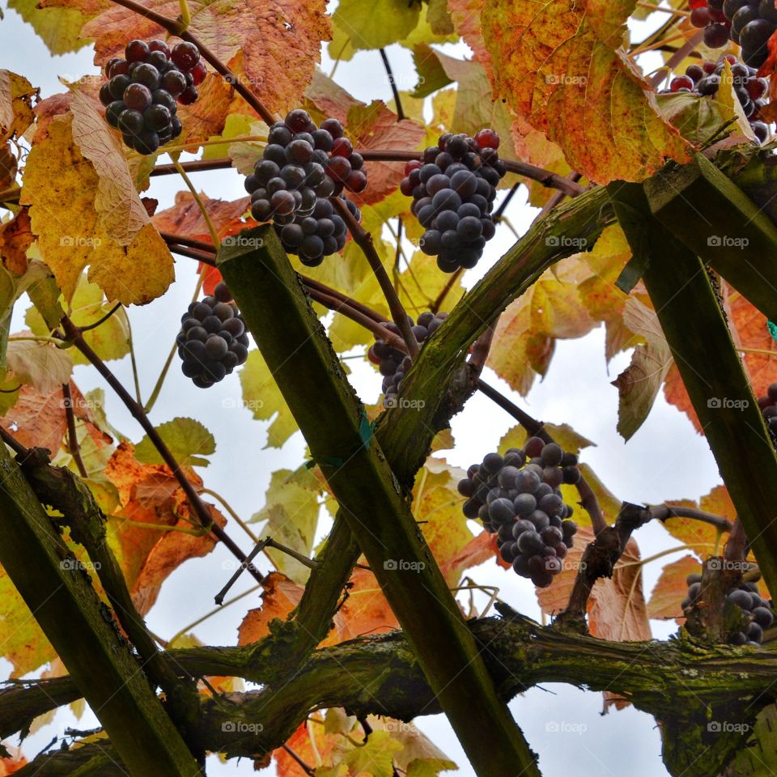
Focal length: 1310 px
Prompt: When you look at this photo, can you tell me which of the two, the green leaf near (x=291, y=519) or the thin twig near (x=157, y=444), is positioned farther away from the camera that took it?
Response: green leaf

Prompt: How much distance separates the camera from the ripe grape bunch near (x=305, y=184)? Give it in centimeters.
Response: 98.0

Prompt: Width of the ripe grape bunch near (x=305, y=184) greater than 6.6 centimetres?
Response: yep

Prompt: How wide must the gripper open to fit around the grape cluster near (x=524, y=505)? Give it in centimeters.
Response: 9.6

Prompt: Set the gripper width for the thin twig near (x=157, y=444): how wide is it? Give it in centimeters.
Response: 0.8

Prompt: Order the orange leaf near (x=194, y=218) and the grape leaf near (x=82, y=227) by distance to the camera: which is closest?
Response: grape leaf

